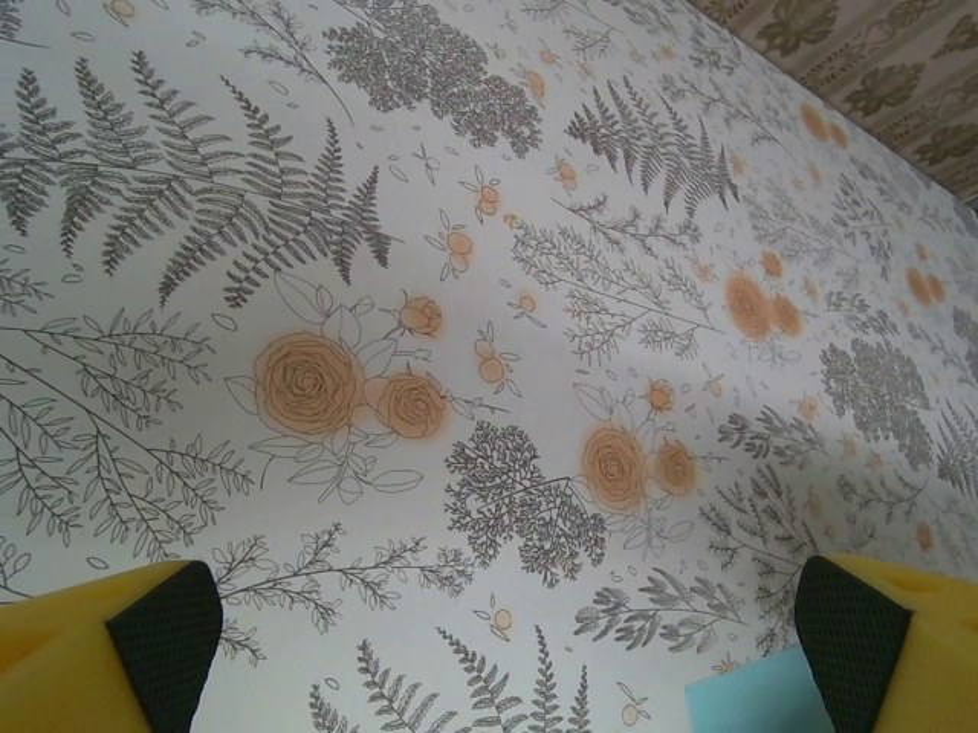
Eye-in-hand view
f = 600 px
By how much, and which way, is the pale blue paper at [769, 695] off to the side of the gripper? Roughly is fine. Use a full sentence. The left-right offset of the pale blue paper at [769, 695] with respect to the end effector is 13 cm right.
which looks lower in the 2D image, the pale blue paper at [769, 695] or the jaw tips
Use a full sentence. In the 2D image, the pale blue paper at [769, 695] appears lower than the jaw tips.
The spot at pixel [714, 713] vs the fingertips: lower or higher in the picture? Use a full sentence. In the picture, the spot at pixel [714, 713] appears lower than the fingertips.
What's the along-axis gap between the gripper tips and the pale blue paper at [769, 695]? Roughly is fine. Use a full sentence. The forward distance from the fingertips along the approach axis to the pale blue paper at [769, 695] is 12 cm.
